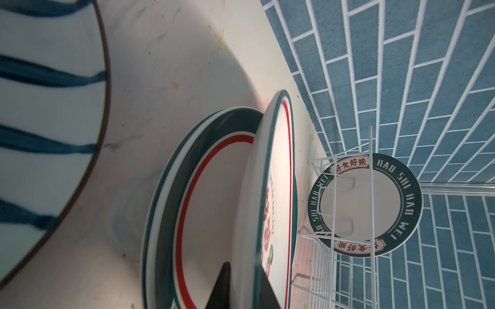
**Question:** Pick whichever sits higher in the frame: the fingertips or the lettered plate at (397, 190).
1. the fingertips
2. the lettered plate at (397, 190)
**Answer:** 2. the lettered plate at (397, 190)

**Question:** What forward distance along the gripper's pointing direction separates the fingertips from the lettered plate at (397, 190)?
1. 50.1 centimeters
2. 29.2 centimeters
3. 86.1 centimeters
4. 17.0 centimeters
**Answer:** 4. 17.0 centimeters

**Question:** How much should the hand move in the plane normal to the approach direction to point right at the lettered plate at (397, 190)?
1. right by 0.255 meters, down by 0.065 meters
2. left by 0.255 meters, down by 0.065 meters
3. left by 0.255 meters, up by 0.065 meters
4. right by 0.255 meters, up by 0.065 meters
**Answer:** 1. right by 0.255 meters, down by 0.065 meters

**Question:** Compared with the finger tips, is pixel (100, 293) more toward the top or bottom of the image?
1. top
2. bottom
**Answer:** 2. bottom

